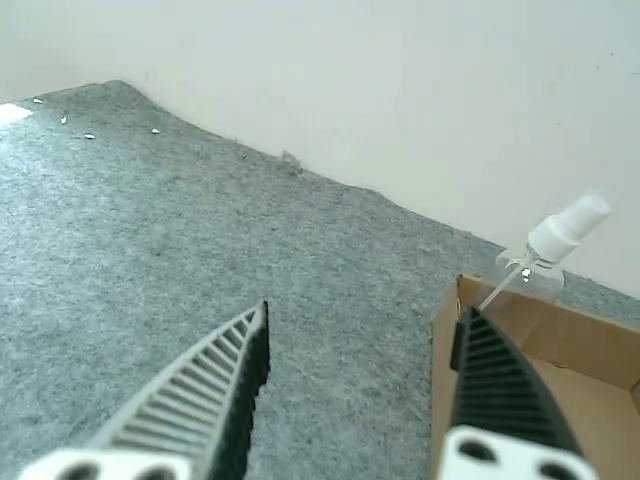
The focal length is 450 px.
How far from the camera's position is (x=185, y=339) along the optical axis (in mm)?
290

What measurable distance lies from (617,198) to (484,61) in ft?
0.580

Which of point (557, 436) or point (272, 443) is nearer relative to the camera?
point (557, 436)

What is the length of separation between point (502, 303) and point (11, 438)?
0.932 ft

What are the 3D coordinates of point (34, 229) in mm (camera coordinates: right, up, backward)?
(-215, 10, -342)

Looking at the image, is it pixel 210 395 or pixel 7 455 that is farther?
pixel 7 455

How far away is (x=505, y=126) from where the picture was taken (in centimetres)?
42.3

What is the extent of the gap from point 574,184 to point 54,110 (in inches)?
21.25

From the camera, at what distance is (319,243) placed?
1.333ft

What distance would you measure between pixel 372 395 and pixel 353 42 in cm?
32.7

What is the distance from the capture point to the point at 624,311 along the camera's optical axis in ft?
1.408

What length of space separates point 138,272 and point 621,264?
44.5 centimetres

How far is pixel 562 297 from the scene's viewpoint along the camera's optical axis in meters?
0.426

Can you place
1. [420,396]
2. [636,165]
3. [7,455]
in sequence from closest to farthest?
[7,455]
[420,396]
[636,165]

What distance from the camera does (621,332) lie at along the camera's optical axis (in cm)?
31.5

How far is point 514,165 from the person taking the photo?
0.437 m

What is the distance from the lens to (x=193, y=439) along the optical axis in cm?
8.1

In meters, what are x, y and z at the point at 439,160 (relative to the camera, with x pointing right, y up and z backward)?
(0.123, 0.084, -0.461)

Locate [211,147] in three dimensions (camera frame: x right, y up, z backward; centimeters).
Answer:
(-12.1, 10.7, -50.9)

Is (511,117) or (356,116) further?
(356,116)

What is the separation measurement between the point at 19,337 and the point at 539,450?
286 millimetres

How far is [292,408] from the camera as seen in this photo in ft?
0.874

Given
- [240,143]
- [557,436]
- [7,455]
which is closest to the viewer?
[557,436]
